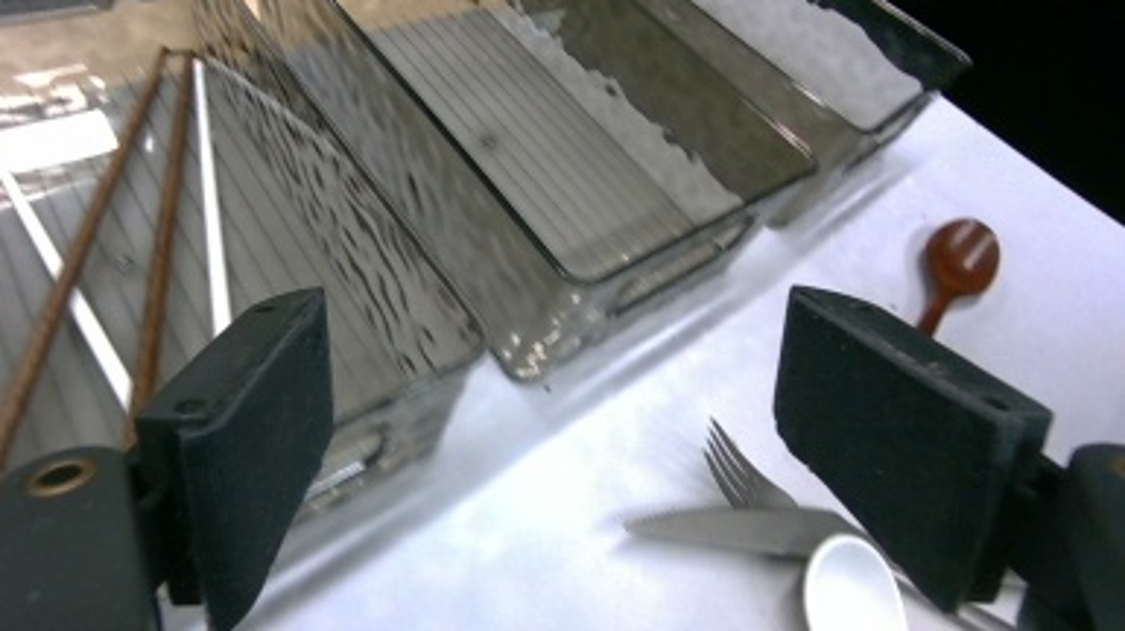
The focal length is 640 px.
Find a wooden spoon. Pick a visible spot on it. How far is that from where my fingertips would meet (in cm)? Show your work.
Where the fingertips would meet: pixel (559, 323), depth: about 11.4 cm
Wooden spoon: pixel (962, 246), depth: about 36.8 cm
Forward = object depth - fingertip depth = 36.8 - 11.4 = 25.4 cm
Right of the fingertips: about 25.8 cm
Down from the fingertips: about -2.8 cm
Straight-line distance = sqrt(forward^2 + right^2 + down^2) = sqrt(25.4^2 + 25.8^2 + (-2.8)^2) = 36.3 cm
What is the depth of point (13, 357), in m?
0.224
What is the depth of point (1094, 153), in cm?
68.2
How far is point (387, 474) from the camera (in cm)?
22.7
